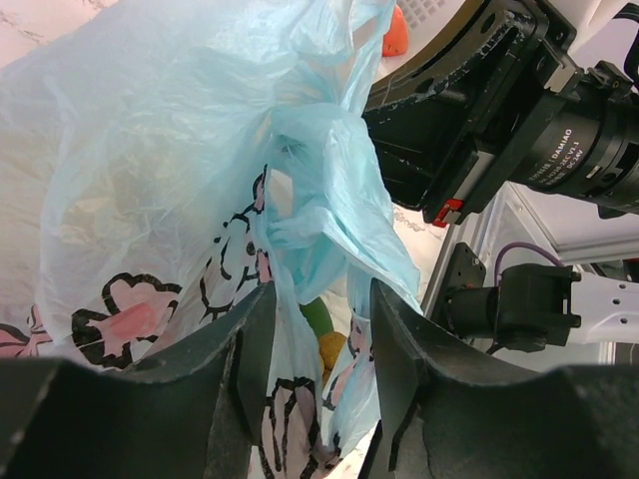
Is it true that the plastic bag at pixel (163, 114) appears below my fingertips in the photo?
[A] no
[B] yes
[A]
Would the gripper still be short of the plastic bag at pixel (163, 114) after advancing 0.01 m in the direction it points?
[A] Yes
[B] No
[A]
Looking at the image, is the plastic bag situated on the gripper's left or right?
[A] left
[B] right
[A]
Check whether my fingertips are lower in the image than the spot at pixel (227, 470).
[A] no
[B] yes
[A]
